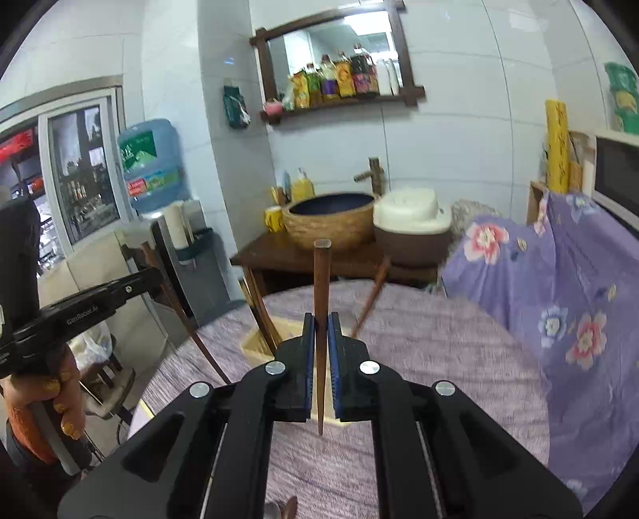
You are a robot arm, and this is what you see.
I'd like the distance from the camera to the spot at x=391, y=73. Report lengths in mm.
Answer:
757 mm
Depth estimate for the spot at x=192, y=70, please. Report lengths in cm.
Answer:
68.5 cm
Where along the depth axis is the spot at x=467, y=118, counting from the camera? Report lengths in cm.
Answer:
77.8 cm
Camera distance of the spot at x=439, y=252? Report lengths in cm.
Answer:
65.1 cm
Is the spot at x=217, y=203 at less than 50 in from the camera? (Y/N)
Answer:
Y
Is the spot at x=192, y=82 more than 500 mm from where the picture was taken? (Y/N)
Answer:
Y
